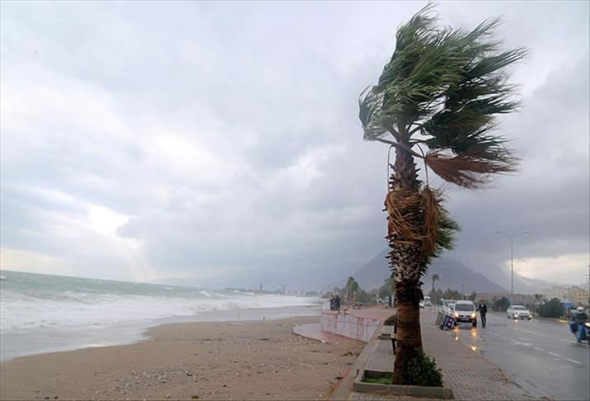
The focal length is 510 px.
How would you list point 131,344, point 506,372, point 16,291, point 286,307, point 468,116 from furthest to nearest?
1. point 286,307
2. point 16,291
3. point 131,344
4. point 506,372
5. point 468,116

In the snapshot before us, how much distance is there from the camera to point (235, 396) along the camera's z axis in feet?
33.0

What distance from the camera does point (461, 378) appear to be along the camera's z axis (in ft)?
33.4

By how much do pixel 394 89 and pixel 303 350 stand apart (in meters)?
12.8

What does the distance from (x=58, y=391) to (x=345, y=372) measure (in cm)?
659

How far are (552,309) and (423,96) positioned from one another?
50.7 metres

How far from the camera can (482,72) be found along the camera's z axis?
25.6 ft

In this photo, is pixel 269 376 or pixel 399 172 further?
pixel 269 376

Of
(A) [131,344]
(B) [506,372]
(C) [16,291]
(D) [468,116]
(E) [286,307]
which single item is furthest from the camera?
(E) [286,307]

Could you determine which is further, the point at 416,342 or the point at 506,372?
the point at 506,372

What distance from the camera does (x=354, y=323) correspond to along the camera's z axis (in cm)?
2338

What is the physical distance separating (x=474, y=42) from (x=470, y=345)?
1420 cm

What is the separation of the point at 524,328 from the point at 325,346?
54.1ft

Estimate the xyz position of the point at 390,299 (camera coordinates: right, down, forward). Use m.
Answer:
(11.18, 11.46, 59.22)

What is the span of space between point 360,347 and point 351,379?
1026 cm

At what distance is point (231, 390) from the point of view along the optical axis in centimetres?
1061

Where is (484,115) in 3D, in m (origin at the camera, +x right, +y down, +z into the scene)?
(2.91, -1.30, 7.82)

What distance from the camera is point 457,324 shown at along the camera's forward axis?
31.5 metres

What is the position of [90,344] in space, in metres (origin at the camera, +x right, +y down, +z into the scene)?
(-7.81, 5.49, 19.41)

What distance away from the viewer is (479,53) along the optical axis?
7.64 meters

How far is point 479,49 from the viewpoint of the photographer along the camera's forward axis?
298 inches

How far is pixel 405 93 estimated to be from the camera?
760 cm

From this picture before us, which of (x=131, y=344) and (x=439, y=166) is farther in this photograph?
(x=131, y=344)
